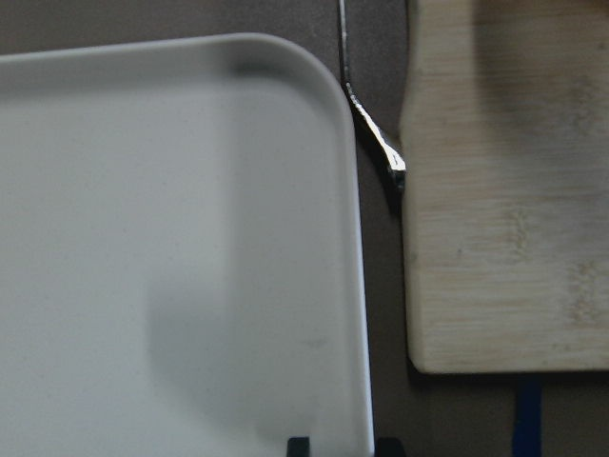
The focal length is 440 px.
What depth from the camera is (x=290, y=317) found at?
0.511 ft

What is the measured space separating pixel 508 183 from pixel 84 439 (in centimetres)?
17.3

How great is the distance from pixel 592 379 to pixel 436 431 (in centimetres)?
5.6

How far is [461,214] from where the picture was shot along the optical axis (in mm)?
137

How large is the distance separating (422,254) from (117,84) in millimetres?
122

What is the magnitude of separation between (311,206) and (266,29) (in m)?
0.064

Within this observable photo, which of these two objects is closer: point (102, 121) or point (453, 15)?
point (453, 15)

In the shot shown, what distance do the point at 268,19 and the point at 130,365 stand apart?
0.437 ft

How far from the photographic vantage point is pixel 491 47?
0.135 metres

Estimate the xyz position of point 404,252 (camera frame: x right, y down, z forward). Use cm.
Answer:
(3.2, 0.8, 14.4)

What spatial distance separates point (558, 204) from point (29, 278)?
0.183 meters

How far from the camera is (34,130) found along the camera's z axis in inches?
6.30

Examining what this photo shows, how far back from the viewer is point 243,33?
0.495ft

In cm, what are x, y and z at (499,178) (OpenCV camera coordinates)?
(6.0, -1.5, 13.6)

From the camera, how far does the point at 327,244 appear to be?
154mm

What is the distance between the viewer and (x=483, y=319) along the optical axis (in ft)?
0.451

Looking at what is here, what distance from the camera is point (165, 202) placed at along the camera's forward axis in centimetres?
15.8

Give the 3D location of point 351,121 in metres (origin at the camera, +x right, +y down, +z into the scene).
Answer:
(0.015, -0.036, 0.148)

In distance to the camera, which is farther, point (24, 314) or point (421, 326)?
point (24, 314)

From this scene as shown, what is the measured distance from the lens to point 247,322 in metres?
0.157

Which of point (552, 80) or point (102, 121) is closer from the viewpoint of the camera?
point (552, 80)
